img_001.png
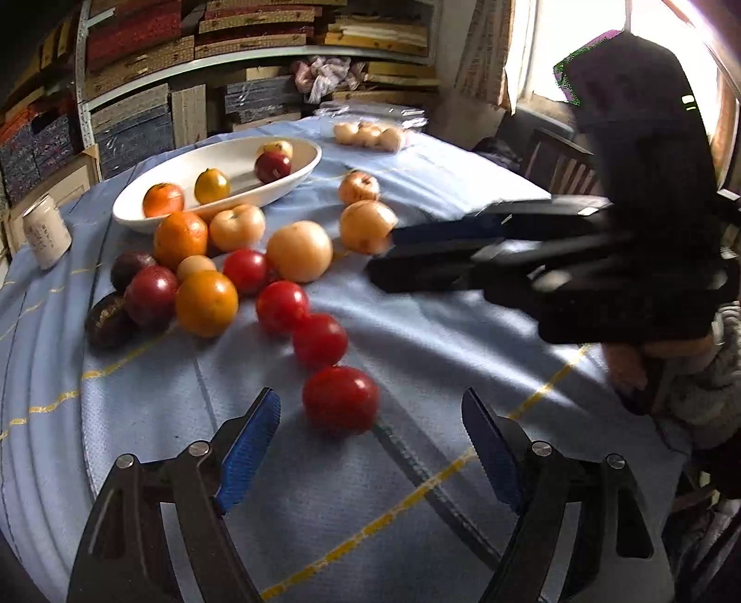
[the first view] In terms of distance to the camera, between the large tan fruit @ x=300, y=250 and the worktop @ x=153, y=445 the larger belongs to the large tan fruit.
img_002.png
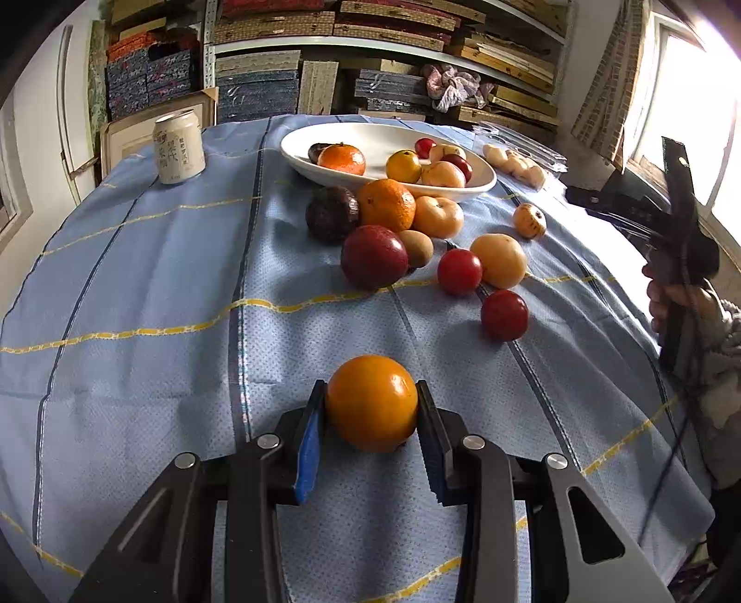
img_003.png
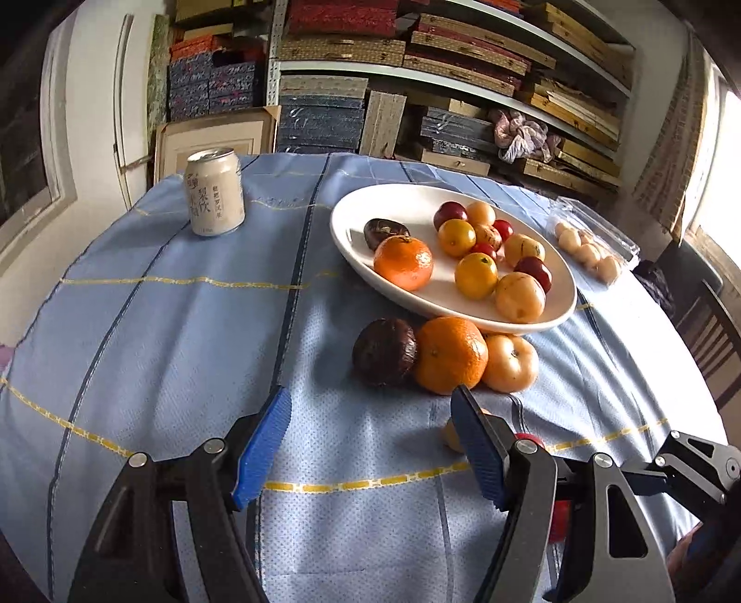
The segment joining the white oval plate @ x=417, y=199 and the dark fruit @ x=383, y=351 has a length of 10 in.
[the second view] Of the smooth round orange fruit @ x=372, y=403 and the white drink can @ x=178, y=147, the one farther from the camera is the white drink can.
